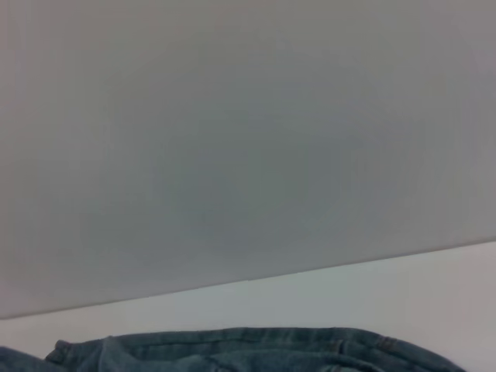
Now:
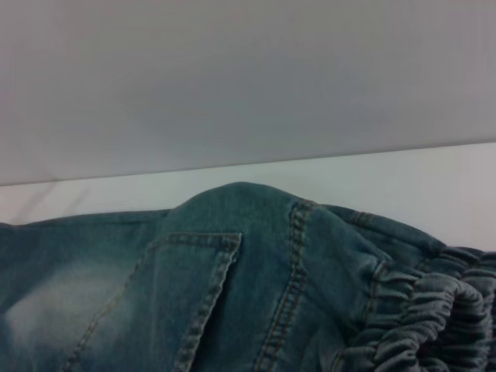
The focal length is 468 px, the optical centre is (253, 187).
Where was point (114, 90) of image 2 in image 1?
[185, 200]
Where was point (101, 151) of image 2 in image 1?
[169, 261]
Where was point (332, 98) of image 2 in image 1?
[387, 194]
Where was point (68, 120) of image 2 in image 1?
[142, 232]
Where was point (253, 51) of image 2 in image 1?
[310, 156]
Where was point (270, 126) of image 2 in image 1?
[328, 226]
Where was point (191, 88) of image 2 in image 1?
[254, 194]
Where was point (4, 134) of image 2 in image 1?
[84, 249]
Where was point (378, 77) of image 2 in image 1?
[429, 172]
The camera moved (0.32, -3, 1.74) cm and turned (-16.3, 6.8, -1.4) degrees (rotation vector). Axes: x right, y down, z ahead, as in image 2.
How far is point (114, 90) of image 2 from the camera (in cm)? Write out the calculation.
In image 1: (185, 200)
Lens distortion: small
With the camera's turn undone = (185, 200) rotated by (16.3, -6.8, 1.4) degrees = (125, 60)
Disparity in y = 60 − 90 = -30 px
Pixels from centre = 60 − 187 = -127 px
Depth = (focal length × move down − pixels from centre × move ahead) / disparity = (468 × (-3) − (-127) × 1.74) / (-30) = (-1404 − (-220.98)) / (-30) = -1183.02 / (-30) = 39.4 cm
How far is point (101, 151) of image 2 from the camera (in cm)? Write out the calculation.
In image 1: (169, 261)
Lens distortion: small
With the camera's turn undone = (169, 261) rotated by (16.3, -6.8, 1.4) degrees = (110, 124)
Disparity in y = 124 − 151 = -27 px
Pixels from centre = 124 − 187 = -63 px
Depth = (focal length × move down − pixels from centre × move ahead) / disparity = (468 × (-3) − (-63) × 1.74) / (-27) = (-1404 − (-109.62)) / (-27) = -1294.38 / (-27) = 47.9 cm
